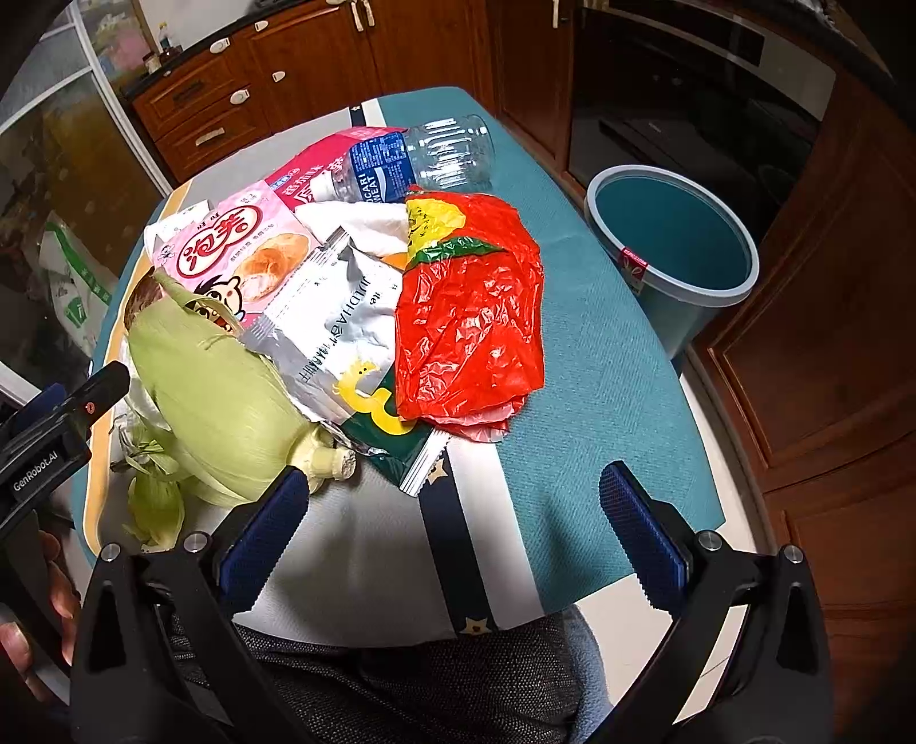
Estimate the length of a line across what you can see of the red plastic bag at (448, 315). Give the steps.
True size ≈ 7.4 cm
Edge pixels: (394, 315), (541, 317)
Size in pixels = √((541 − 394)² + (317 − 315)²) = 147 px
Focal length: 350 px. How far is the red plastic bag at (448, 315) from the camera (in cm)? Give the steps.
Distance = focal length × true size ÷ size in pixels = 350 × 7.4 ÷ 147 = 17.6 cm
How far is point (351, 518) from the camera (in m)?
0.174
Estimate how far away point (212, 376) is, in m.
0.153
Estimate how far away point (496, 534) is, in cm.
16.5
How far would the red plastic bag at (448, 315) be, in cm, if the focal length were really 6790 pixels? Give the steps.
Distance = focal length × true size ÷ size in pixels = 6790 × 7.4 ÷ 147 = 341.8 cm
